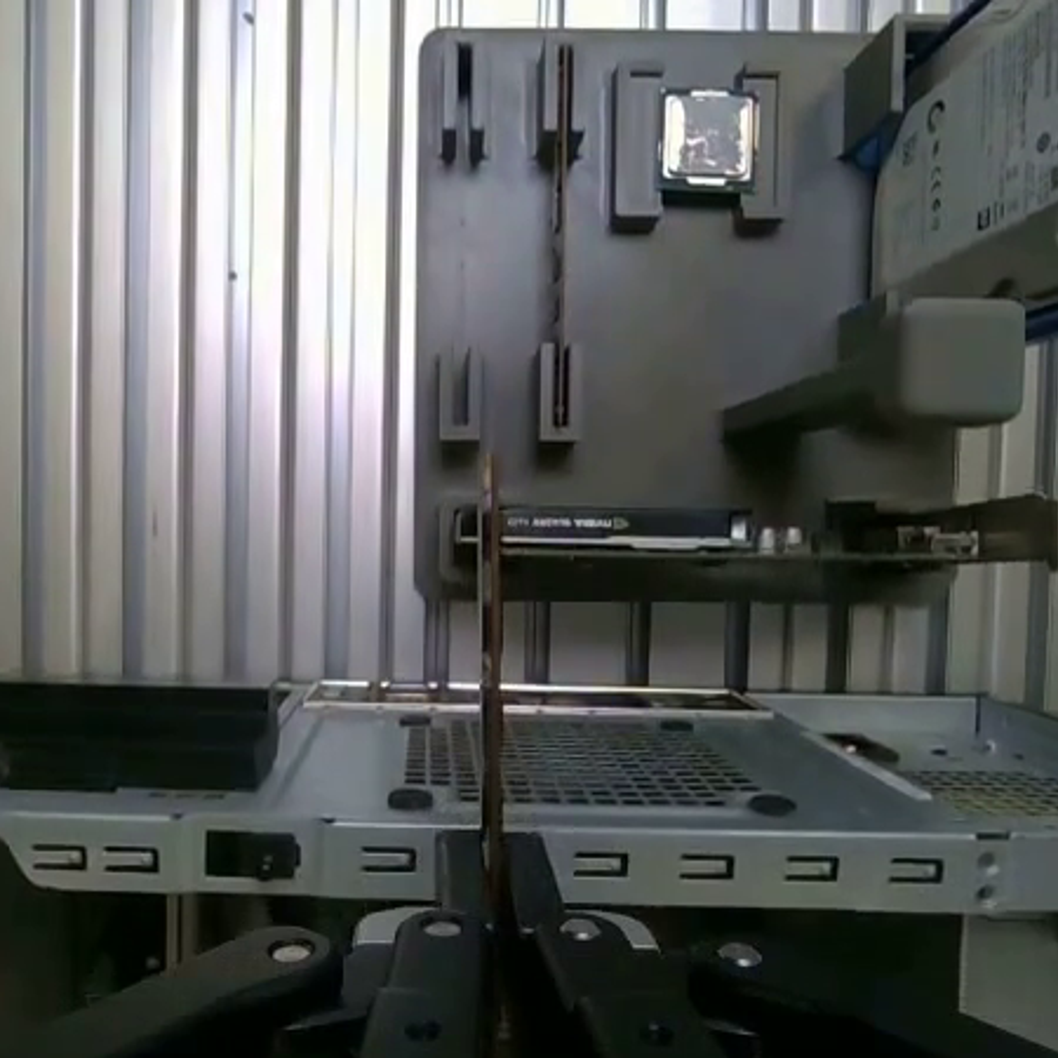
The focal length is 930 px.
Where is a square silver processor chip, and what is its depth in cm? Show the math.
Position in the image: (708, 146)
Endpoints: (708, 90), (708, 189)
Apparent size = 189 - 90 = 99 px
Physical size ≈ 3.5 cm
Depth = focal length · physical size / apparent size = 930 · 3.5 / 99 = 32.9 cm
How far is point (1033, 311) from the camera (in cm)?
26.2
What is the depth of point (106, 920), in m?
0.353
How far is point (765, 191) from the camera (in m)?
0.337
